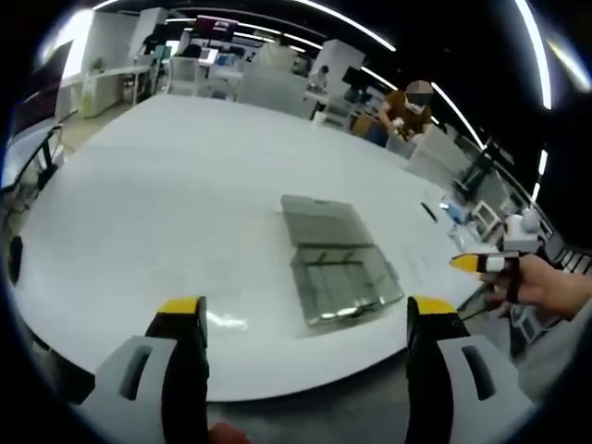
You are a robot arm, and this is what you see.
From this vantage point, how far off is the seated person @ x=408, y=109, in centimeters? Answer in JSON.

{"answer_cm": 133.3}

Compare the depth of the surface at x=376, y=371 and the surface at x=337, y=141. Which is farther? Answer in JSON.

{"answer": "surface at x=337, y=141"}

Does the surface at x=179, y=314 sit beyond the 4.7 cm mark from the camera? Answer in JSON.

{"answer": true}

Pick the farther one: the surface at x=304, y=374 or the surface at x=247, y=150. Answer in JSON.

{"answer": "surface at x=247, y=150"}

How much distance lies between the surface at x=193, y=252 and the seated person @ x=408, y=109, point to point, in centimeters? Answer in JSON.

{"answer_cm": 178.4}

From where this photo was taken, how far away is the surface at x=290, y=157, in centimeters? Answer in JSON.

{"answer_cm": 59.6}

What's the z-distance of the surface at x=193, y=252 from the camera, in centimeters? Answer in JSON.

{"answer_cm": 25.3}

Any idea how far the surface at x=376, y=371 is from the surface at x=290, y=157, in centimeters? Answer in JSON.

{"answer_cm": 58.4}

